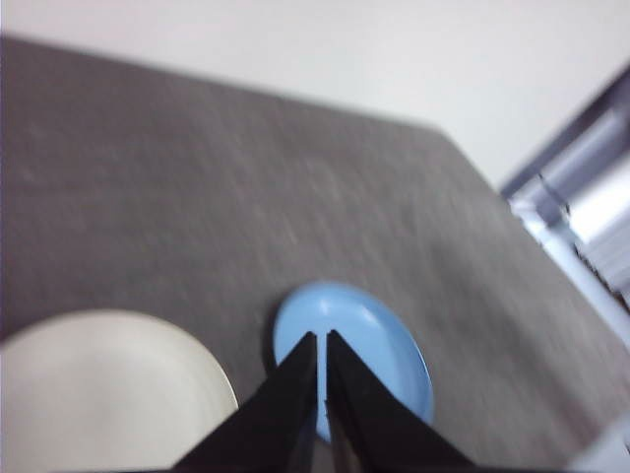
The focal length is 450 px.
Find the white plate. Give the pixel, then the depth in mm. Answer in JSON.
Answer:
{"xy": [103, 389], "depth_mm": 367}

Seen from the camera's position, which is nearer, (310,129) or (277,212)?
(277,212)

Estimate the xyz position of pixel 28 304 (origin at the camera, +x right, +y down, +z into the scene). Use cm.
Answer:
(-25.0, 5.8, 38.1)

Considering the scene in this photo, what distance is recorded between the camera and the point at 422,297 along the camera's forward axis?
672 mm

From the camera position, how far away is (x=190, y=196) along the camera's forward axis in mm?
561

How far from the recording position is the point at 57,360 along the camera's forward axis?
36.0cm

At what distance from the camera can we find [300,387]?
0.297 ft

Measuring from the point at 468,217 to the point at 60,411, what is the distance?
2.609 feet

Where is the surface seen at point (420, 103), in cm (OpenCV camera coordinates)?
(24.0, -32.5, 109.6)

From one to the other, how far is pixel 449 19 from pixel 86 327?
2.854ft

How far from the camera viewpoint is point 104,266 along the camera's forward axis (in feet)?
1.44

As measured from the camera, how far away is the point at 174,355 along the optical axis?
409mm

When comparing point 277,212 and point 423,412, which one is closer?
point 423,412

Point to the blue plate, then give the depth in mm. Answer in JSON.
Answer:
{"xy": [379, 345], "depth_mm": 549}

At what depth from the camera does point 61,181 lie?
1.567 feet

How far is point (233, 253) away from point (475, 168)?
81.1 centimetres

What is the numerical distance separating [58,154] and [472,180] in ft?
2.86

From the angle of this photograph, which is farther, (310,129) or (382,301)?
(310,129)

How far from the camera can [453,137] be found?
1.27m
